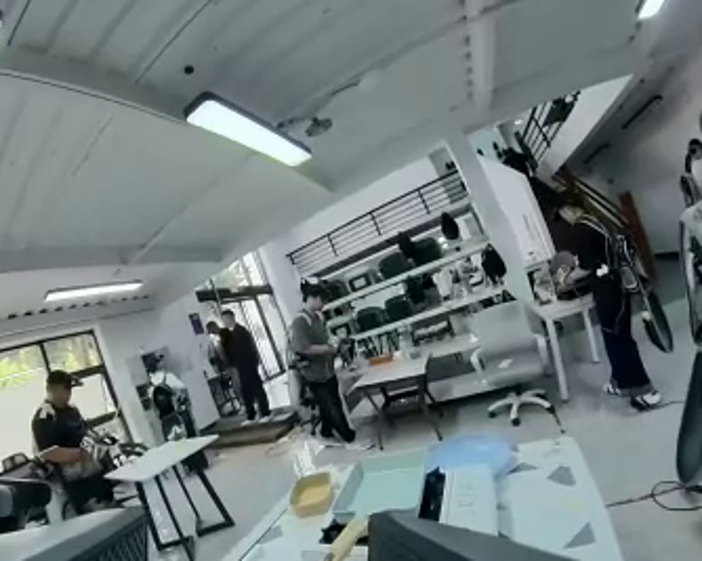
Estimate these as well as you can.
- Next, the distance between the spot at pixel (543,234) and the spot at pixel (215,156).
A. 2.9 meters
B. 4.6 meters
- B
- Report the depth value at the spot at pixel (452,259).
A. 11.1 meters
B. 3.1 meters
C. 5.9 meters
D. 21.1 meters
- B
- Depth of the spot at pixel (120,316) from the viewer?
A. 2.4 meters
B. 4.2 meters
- B
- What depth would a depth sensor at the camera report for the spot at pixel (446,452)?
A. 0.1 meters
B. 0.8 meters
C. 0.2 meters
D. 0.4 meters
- B
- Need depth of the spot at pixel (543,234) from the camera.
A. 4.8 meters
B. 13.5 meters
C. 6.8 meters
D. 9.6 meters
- A
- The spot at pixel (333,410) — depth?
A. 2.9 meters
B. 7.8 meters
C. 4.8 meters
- A
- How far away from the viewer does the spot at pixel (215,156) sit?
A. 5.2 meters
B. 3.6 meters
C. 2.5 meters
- C
